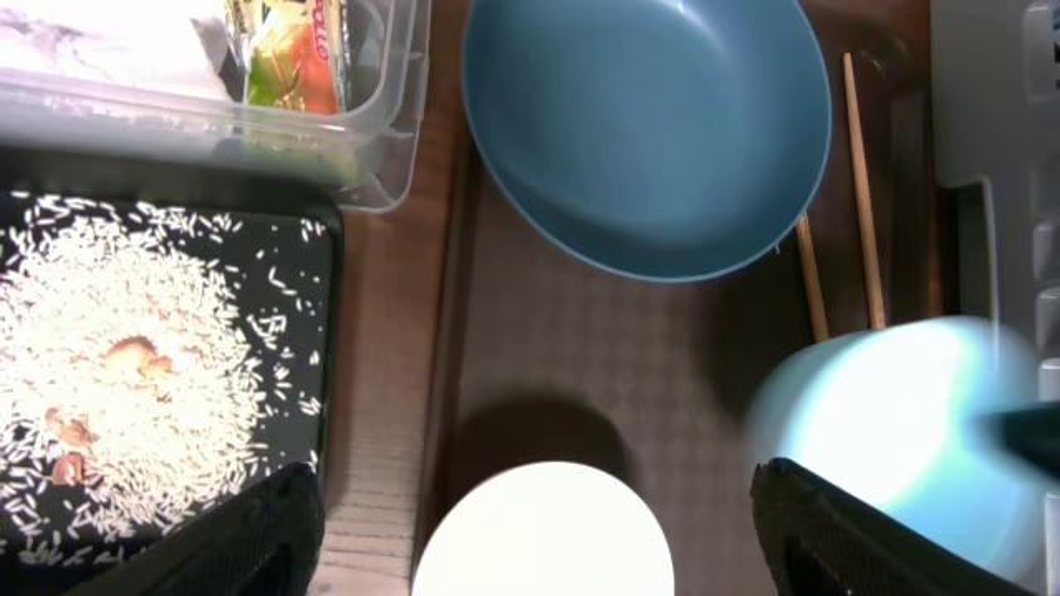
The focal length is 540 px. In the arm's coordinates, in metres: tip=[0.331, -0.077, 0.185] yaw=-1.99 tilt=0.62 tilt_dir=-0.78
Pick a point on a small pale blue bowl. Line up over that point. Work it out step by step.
Small pale blue bowl: pixel (650, 101)
Spot straight below the gripper: (441, 404)
Gap right in the image: about 0.117 m
Gap up in the image: about 0.178 m
Image right, in the arm's axes = (cos(yaw), sin(yaw)) = (cos(-1.99), sin(-1.99)) = (-0.407, -0.913)
Image up, in the arm's axes = (-sin(yaw), cos(yaw)) = (0.913, -0.407)
Move = gap right * image right + gap up * image up = 0.117 * (-0.407, -0.913) + 0.178 * (0.913, -0.407) = (0.115, -0.179) m
Goal = tip + move = (0.331, -0.077) + (0.115, -0.179) = (0.446, -0.256) m
Length of the move = sqrt(0.115^2 + (-0.179)^2) = 0.213 m
Lined up before moving (within 0.02 m)? 0.213 >= 0.02, so no
